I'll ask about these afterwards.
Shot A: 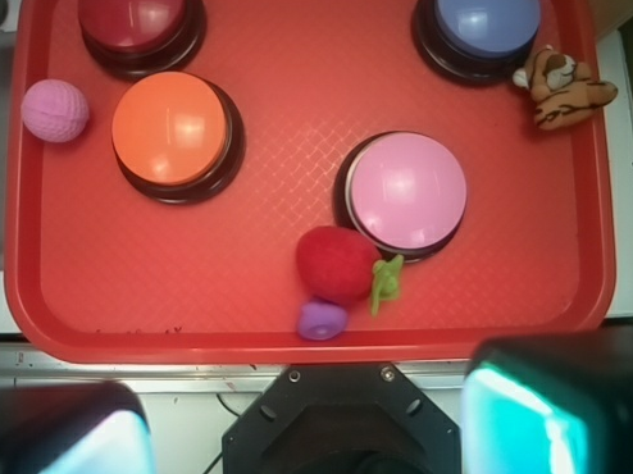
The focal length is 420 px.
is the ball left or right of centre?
left

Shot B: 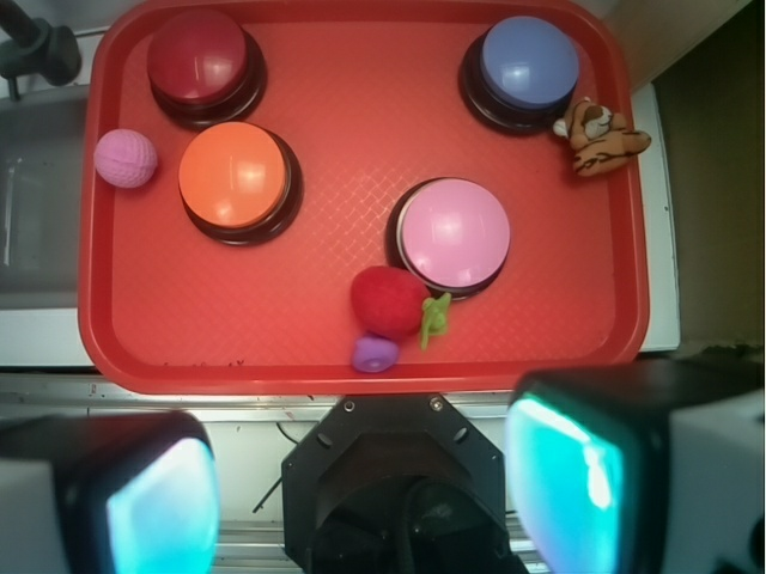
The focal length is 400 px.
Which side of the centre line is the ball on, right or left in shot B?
left

